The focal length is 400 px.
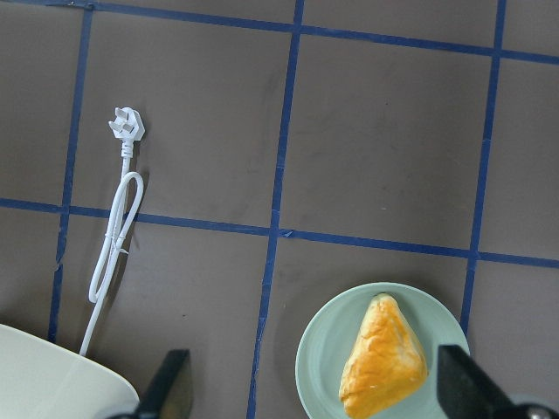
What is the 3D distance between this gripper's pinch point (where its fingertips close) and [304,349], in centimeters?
32.3

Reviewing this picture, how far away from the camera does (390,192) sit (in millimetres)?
476

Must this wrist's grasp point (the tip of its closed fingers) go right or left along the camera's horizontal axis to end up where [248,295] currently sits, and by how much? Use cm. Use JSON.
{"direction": "left", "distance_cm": 5.4}

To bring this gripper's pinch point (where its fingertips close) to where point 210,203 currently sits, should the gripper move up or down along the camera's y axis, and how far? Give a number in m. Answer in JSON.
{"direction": "up", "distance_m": 0.064}

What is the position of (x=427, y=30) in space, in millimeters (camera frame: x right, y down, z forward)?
(167, -207, 470)

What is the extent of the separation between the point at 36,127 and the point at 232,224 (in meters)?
0.257

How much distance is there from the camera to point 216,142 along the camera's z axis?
1.550ft

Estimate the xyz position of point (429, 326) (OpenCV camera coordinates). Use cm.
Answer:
(16.8, 14.0, 46.9)

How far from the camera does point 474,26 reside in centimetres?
47.1

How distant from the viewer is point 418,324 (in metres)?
0.471

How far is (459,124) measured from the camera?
47.4cm

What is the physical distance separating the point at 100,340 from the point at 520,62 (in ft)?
1.948

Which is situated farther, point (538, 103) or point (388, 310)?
point (538, 103)

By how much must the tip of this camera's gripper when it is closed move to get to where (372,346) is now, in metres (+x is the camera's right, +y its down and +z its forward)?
(0.084, 0.091, 0.276)

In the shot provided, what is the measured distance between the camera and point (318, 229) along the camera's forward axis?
1.563ft

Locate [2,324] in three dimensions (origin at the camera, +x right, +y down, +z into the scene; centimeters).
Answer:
(-33.5, 13.9, 47.6)

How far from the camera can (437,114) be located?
1.552 feet

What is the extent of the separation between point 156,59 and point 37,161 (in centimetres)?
18.5

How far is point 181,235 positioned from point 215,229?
0.041 m

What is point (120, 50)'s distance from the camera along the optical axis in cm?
46.8

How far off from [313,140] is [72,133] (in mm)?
282

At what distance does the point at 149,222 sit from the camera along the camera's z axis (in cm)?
47.4

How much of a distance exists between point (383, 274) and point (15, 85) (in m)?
0.485

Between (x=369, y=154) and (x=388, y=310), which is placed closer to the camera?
(x=388, y=310)

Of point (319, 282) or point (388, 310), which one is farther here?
point (319, 282)
